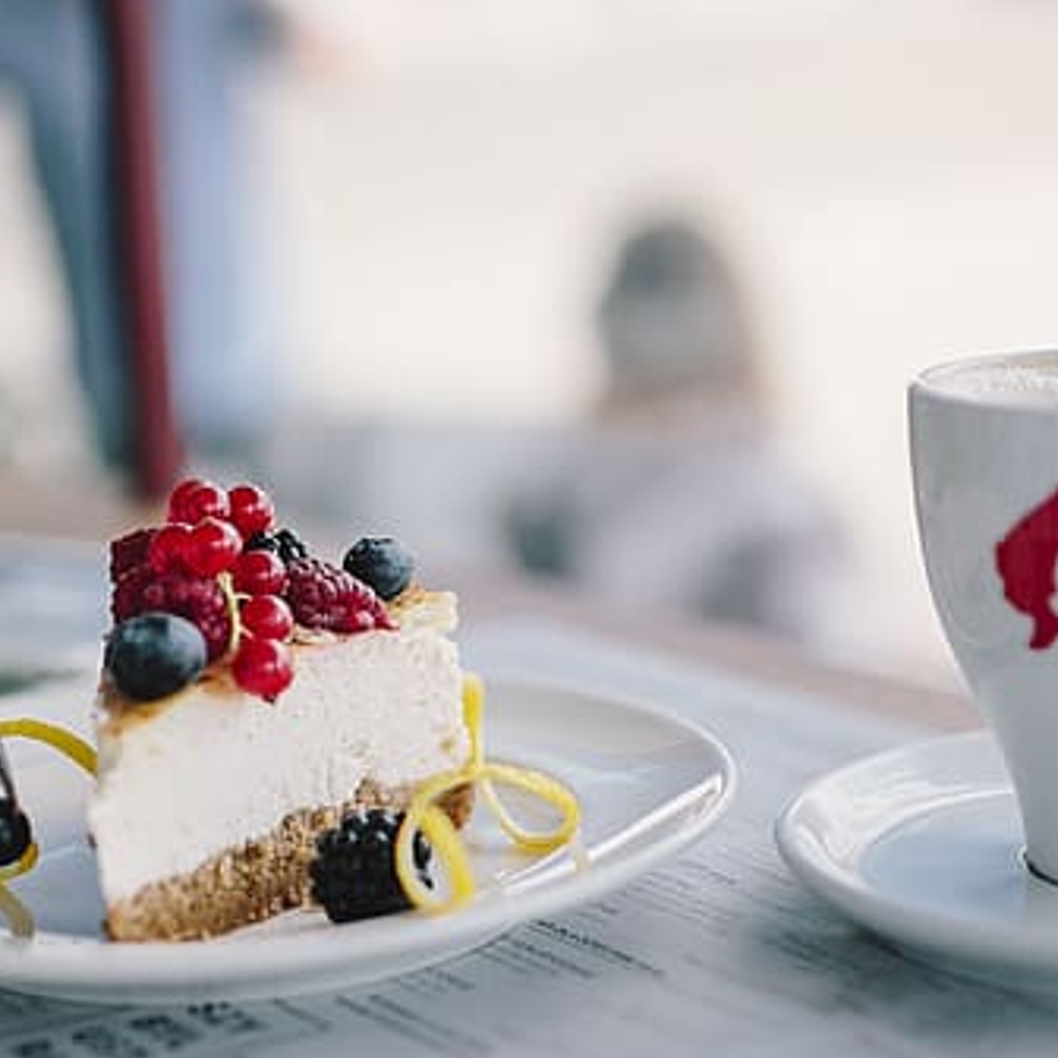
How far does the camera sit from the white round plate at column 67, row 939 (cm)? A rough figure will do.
58 centimetres.
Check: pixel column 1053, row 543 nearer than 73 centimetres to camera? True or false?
True.
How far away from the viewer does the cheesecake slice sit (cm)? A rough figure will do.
62 centimetres.
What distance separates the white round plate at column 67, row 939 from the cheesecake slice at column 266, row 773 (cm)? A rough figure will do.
6 centimetres.
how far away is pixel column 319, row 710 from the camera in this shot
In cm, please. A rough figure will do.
63 centimetres.
